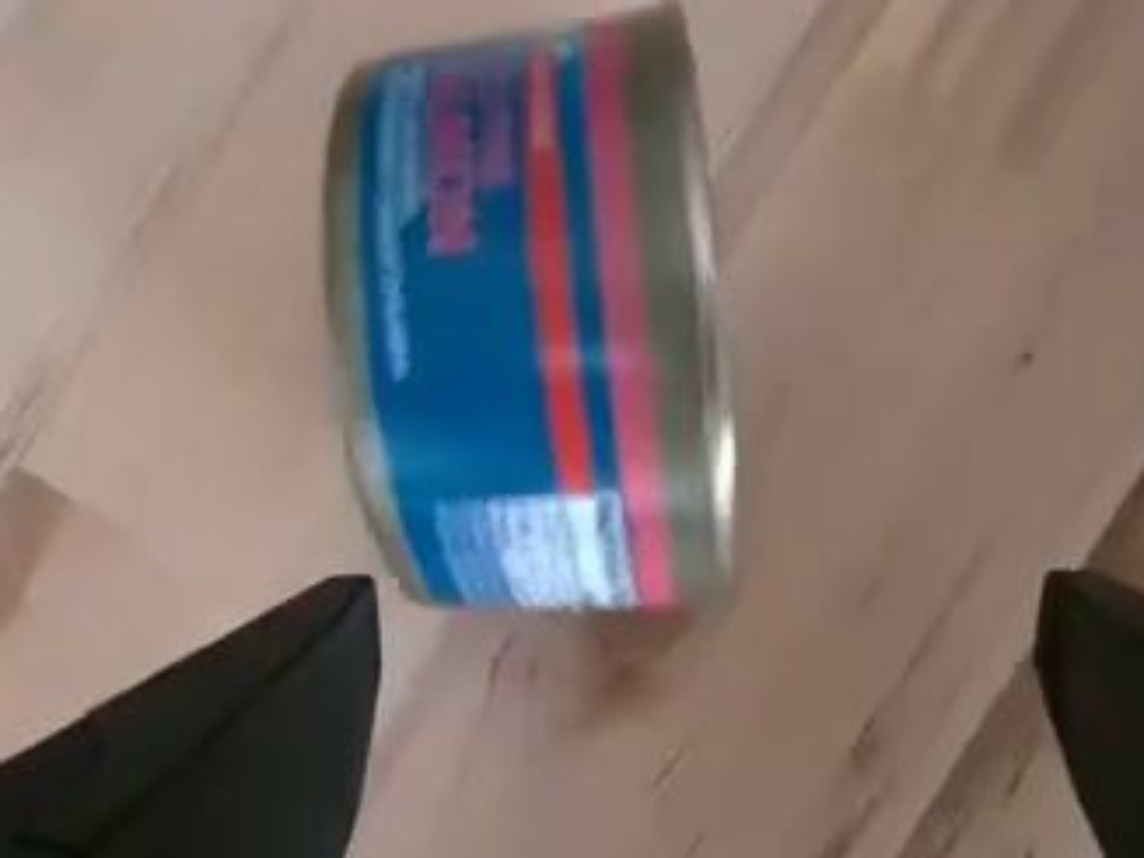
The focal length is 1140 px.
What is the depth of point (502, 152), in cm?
12.5
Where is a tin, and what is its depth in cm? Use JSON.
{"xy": [526, 313], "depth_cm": 12.4}
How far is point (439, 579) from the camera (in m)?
0.14
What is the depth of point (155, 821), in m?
0.06
